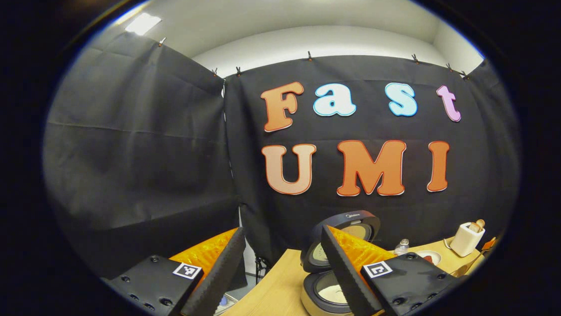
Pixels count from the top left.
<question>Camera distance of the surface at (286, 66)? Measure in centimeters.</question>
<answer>That's 89.8 cm.</answer>
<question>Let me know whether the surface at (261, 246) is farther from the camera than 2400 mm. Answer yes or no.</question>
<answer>no</answer>
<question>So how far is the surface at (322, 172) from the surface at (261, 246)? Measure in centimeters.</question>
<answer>That's roughly 72.4 cm.</answer>
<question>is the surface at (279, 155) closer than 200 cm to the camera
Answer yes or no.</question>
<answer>yes</answer>
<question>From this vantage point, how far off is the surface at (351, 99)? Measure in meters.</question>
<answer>0.744 m or so.</answer>
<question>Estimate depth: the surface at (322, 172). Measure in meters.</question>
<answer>The camera is 0.776 m from the surface at (322, 172).</answer>
